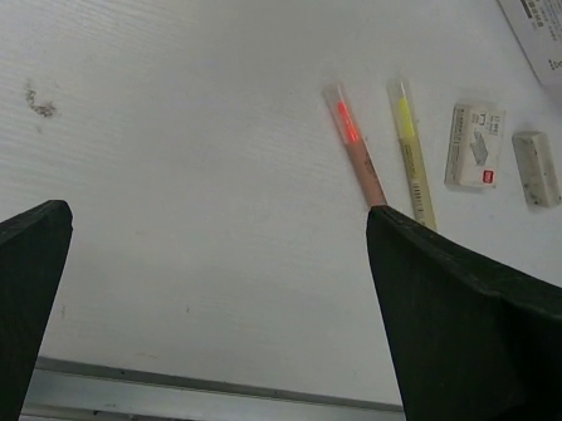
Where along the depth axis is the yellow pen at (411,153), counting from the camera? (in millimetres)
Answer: It's 320 mm away.
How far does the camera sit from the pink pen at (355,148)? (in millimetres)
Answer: The depth is 311 mm.
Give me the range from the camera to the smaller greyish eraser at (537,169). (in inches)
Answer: Approximately 13.2 in.
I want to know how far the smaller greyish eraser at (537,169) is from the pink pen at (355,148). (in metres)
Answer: Close to 0.135 m.
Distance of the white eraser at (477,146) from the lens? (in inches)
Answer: The depth is 12.6 in.
